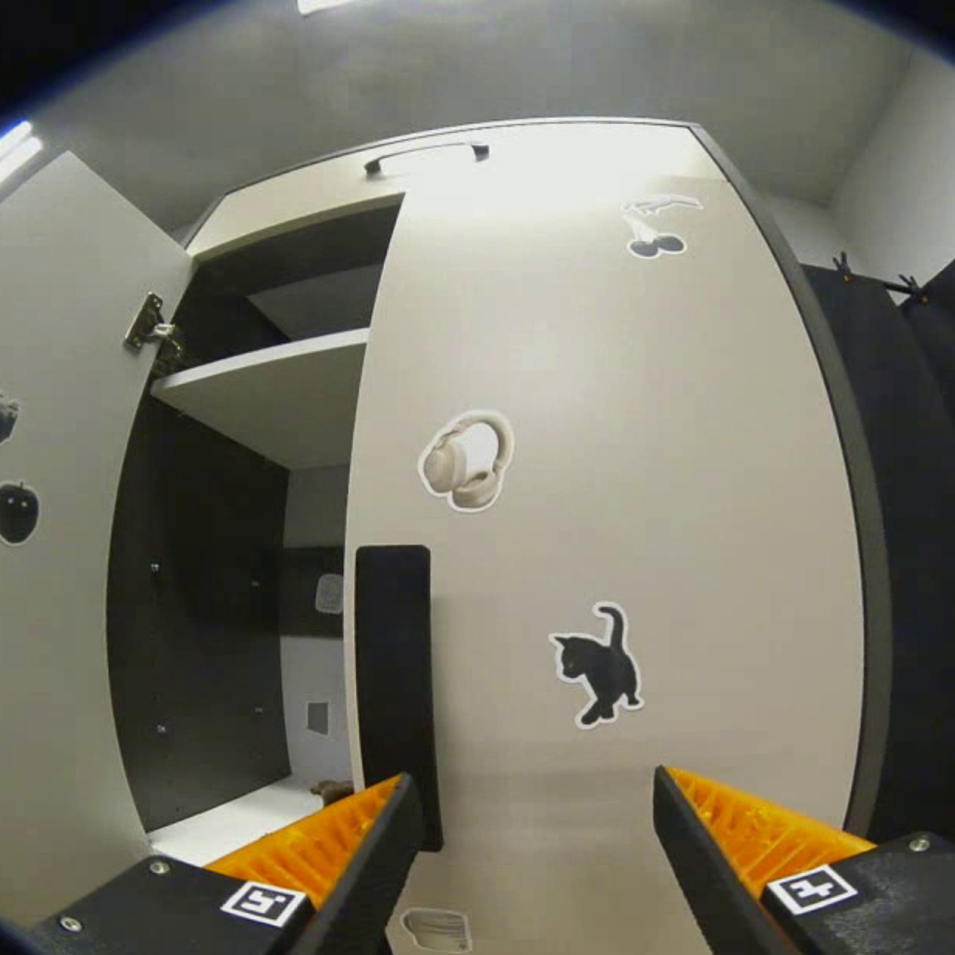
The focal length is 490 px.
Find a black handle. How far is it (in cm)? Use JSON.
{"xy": [395, 686], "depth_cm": 19.1}
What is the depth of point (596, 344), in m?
0.239
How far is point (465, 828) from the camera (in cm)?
20.1
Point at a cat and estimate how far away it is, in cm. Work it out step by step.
Position in the image: (599, 663)
Edge pixels: (556, 675), (633, 657)
Span in the image = sqrt((633 - 556)^2 + (675 - 657)^2) = 79 px
True span ≈ 3.6 cm
Depth = focal length * true span / span in the image = 490 * 3.6 / 79 = 22.3 cm
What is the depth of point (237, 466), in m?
0.476
